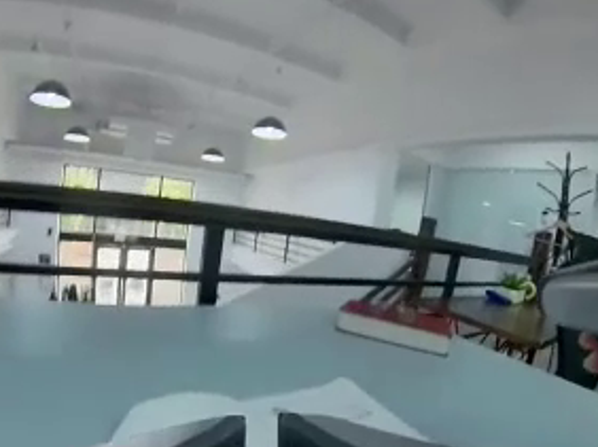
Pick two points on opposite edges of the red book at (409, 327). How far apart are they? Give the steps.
Physical size ≈ 28.3 cm
Endpoints: (341, 311), (452, 337)
Size in pixels = sqrt((452 - 341)^2 + (337 - 311)^2) = 114 px
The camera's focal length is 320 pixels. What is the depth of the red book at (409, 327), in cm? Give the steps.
Depth = focal length * physical size / size in pixels = 320 * 28.3 / 114 = 79.4 cm
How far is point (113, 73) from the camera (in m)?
4.685
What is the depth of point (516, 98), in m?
2.632
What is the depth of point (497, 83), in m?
2.786
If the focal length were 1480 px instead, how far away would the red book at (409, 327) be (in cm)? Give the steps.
Depth = focal length * physical size / size in pixels = 1480 * 28.3 / 114 = 367.4 cm
